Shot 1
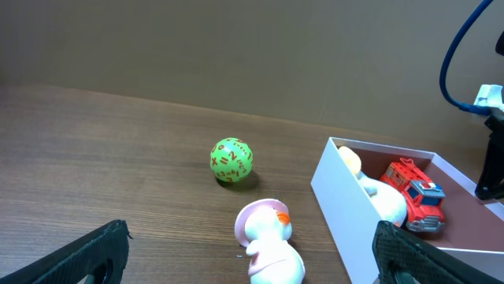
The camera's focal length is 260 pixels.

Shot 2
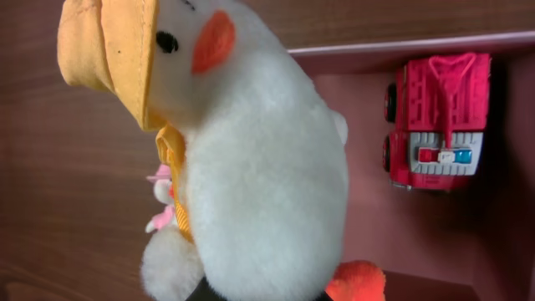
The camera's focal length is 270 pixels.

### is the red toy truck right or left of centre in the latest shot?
right

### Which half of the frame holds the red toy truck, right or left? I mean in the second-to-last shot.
right

